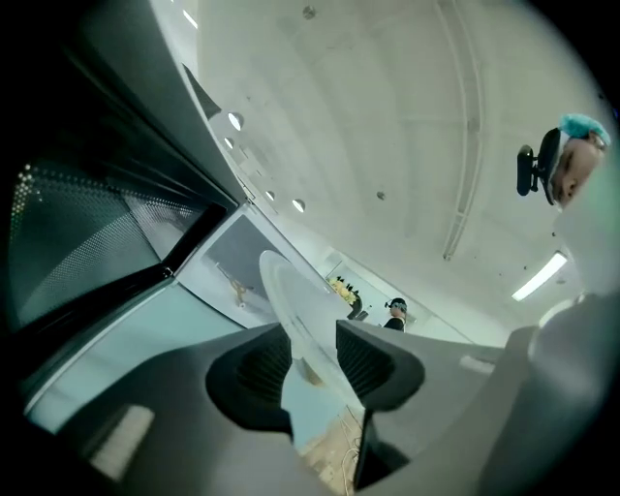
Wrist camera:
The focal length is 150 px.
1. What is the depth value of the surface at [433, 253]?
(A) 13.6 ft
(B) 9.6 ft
B
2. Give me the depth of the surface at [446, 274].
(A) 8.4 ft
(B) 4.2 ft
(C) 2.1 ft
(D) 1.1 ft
A
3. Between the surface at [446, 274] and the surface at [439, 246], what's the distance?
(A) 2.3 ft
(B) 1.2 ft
A
